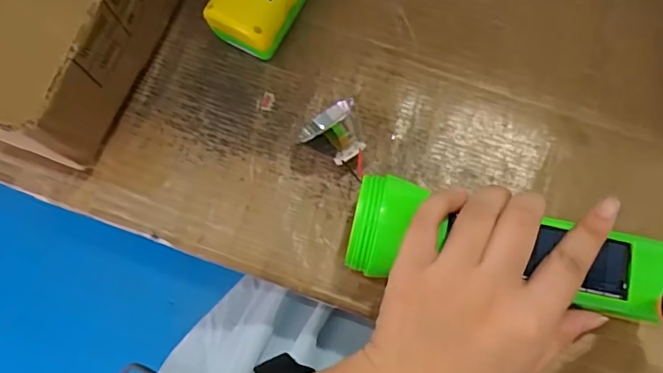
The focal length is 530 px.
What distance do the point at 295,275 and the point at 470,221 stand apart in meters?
0.107

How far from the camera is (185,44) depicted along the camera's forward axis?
1.132ft

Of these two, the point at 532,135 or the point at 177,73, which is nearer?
the point at 532,135

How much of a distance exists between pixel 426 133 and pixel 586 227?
106mm

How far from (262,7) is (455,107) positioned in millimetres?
127

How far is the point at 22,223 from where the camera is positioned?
1.341 m

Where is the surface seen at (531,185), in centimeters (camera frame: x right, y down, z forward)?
(11.6, -0.1, 30.2)

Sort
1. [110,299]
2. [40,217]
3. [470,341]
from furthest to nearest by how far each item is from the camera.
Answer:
[110,299] → [40,217] → [470,341]

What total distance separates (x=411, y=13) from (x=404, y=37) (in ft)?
0.058

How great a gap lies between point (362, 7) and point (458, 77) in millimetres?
76

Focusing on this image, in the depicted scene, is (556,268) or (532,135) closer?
(556,268)

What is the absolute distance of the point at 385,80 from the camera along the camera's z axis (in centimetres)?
32.6

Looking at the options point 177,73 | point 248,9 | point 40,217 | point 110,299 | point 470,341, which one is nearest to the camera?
point 470,341

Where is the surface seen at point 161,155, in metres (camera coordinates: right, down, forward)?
(-0.102, -0.019, 0.327)

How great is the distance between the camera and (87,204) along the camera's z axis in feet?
1.057

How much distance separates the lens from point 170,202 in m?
0.320

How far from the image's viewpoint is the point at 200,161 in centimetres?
32.5

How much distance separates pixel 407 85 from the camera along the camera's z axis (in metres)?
0.324

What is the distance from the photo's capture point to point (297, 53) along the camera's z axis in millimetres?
330

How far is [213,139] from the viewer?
1.070 feet

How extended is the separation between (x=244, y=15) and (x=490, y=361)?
22.3 cm

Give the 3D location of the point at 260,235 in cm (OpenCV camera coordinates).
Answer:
(-4.1, 2.8, 31.1)
